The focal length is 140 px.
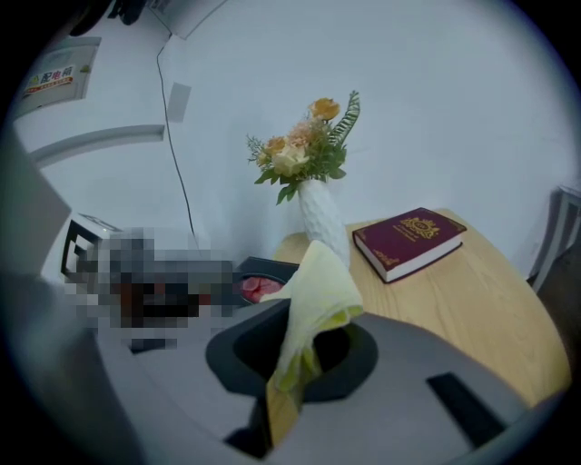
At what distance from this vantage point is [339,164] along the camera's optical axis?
0.177 metres

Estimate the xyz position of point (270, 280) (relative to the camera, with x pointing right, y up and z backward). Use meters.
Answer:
(-0.040, -0.076, -0.203)

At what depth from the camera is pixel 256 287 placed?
208 mm

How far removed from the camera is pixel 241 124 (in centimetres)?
42.8

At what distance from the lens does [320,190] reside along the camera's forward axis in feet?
0.660

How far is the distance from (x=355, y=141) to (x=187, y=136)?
789mm

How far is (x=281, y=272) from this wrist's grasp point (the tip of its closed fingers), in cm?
9.9

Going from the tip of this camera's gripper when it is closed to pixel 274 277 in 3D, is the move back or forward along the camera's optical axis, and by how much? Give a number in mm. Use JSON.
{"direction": "forward", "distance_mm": 93}

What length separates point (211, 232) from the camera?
2.189 ft

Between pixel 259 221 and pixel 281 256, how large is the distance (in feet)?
0.776

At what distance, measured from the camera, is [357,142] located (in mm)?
342

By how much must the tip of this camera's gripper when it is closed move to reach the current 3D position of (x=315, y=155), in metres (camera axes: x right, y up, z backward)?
(0.033, 0.154, -0.063)

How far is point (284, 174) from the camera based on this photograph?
0.215 meters

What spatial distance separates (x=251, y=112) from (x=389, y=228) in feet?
1.921

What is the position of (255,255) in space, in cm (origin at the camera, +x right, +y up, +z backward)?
(-21.4, -12.9, -70.1)

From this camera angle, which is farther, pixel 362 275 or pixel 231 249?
pixel 231 249

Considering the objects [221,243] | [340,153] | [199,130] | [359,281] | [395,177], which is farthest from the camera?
[221,243]

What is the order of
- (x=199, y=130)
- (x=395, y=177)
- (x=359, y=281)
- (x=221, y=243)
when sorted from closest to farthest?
(x=359, y=281) < (x=395, y=177) < (x=199, y=130) < (x=221, y=243)

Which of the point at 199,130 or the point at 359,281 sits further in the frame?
the point at 199,130

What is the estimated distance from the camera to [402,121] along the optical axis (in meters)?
0.265

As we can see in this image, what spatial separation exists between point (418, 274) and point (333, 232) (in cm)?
18.7

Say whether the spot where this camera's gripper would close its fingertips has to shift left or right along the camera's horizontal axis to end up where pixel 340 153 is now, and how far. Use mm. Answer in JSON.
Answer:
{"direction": "right", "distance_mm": 66}

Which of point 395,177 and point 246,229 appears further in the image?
point 246,229

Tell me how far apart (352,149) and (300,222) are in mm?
309

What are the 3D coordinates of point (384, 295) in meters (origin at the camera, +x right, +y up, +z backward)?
(0.153, -0.111, -0.200)

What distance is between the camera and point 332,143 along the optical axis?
6.23 inches

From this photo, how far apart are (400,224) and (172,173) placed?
2.988 feet
